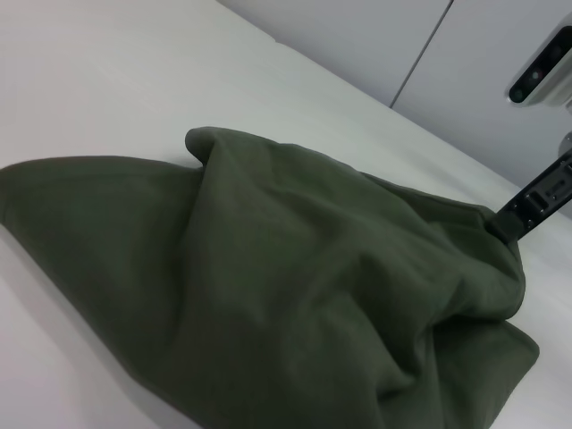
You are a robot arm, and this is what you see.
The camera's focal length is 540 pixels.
(1) How far into the scene is the surface at 556,260, counting from the camera?
Solution: around 0.605 meters
(2) Q: distance between the surface at 214,109 and the surface at 433,133?
Solution: around 0.484 meters
(3) Guess how far the surface at 391,74 is from the lens.
Solution: around 0.883 meters
(4) At what distance from the camera does the surface at 93,36 appear?
Solution: around 0.523 meters
(5) What is the depth value of the surface at 433,133?
Solution: around 0.875 meters
(6) Say whether the surface at 113,219 is located less than 0.1 meters from the camera that shot this. (yes/no)
Solution: no
